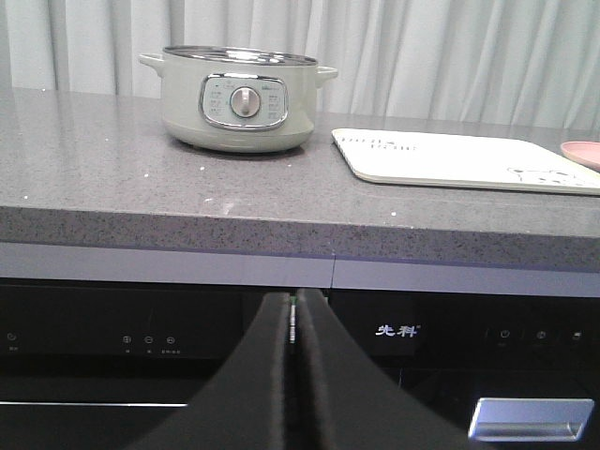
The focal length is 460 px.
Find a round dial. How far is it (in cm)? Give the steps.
Position in the image: (245, 102)
Edges: (245, 86), (245, 117)
Size in the image = 117 - 86 = 31 px
Physical size ≈ 4.0 cm
Distance = focal length × physical size / size in the image = 460 × 4.0 / 31 = 59.4 cm
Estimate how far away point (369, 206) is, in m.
0.532
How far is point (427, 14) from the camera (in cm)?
100.2
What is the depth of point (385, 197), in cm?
56.7
